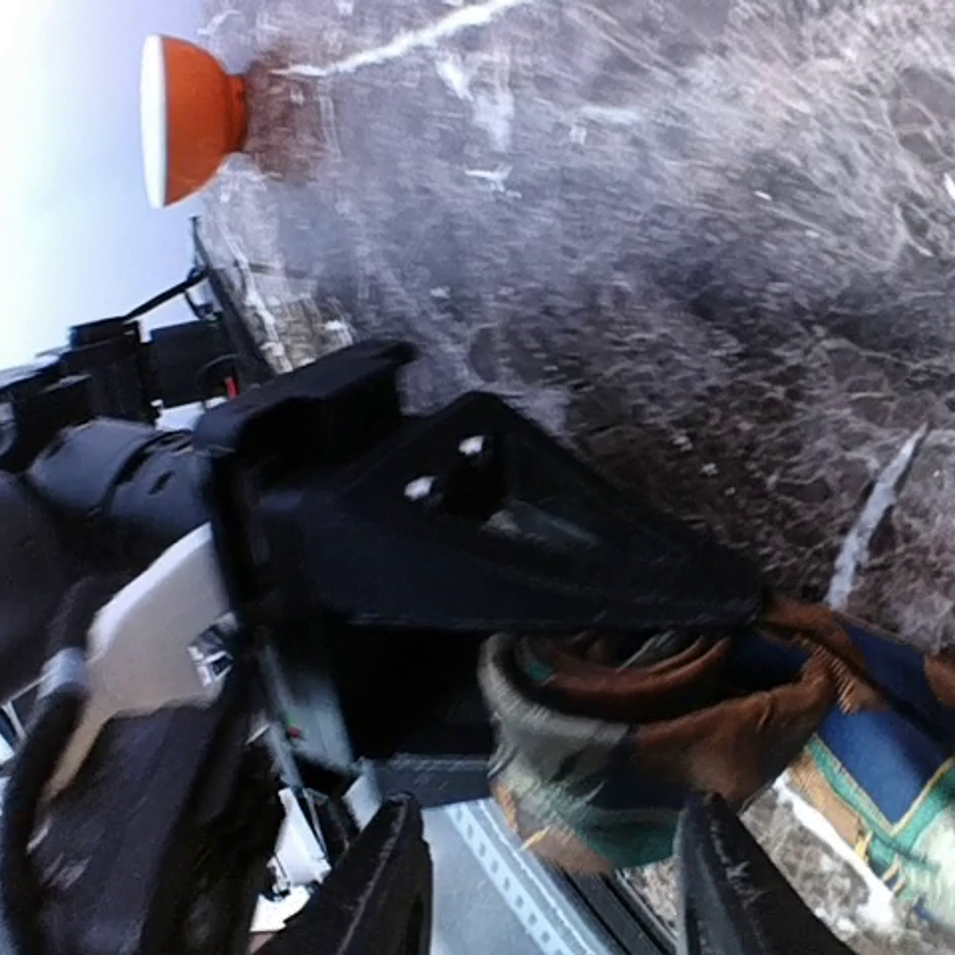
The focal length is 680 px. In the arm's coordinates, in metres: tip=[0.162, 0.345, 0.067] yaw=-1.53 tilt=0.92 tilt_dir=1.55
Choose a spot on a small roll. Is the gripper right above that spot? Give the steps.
Small roll: at (649, 739)
Where the gripper would land: (788, 671)
Gap right in the image ≈ 0.001 m
Gap up in the image ≈ 0.009 m, after correcting for the viewing angle (in raw pixels, the point is below the landing spot)
Image right, in the arm's axes = (cos(yaw), sin(yaw)) = (cos(-1.53), sin(-1.53)) = (0.041, -0.999)
Image up, in the arm's axes = (-sin(yaw), cos(yaw)) = (0.999, 0.041)
Move = gap right * image right + gap up * image up = 0.001 * (0.041, -0.999) + 0.009 * (0.999, 0.041) = (0.009, -0.001) m
New position = tip + move = (0.162, 0.345) + (0.009, -0.001) = (0.171, 0.344) m
Distance to move = sqrt(0.009^2 + (-0.001)^2) = 0.009 m
Lined up (within 0.02 m)? 0.009 < 0.02, so yes
